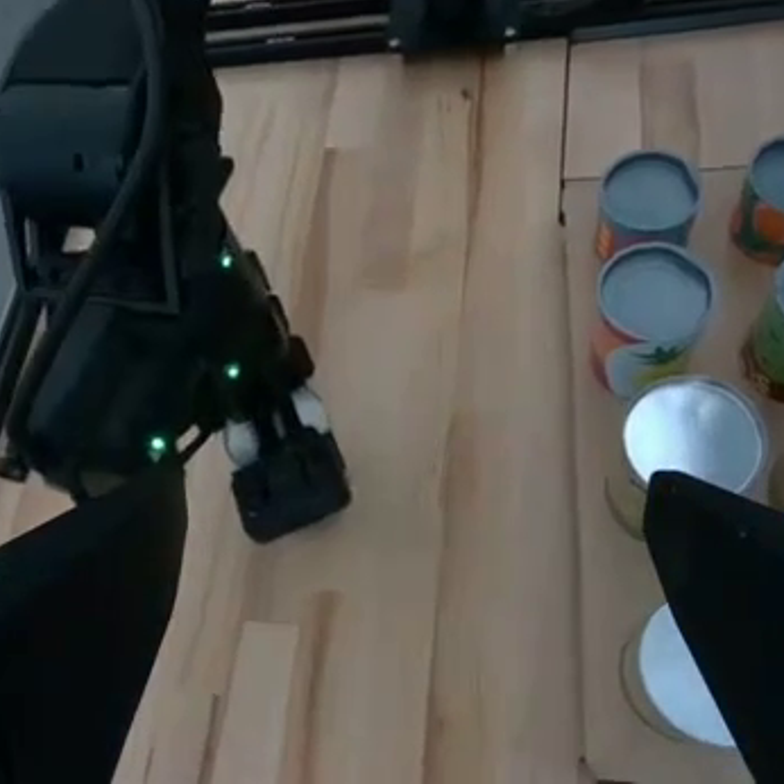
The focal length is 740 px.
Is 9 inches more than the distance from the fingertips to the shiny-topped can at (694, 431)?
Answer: Nope.
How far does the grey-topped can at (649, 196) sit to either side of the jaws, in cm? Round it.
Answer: 17 centimetres to the right.
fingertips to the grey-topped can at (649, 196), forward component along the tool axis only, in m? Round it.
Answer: About 0.40 metres.
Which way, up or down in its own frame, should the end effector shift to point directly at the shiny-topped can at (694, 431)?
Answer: Down.
